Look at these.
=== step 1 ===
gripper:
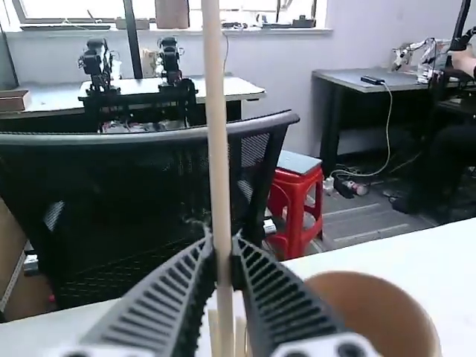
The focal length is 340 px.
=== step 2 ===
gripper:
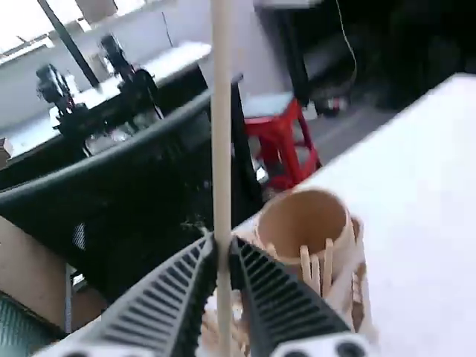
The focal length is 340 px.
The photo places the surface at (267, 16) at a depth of 1.74 metres.
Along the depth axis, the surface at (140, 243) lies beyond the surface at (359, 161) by 0.08 metres.
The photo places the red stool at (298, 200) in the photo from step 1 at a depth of 1.09 metres.
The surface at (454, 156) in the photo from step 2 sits 0.50 metres from the camera.
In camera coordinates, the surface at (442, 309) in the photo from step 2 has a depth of 0.34 metres.
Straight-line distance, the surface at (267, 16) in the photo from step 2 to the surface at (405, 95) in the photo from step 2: 0.78 metres.
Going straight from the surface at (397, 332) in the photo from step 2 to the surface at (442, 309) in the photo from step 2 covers 0.05 metres.
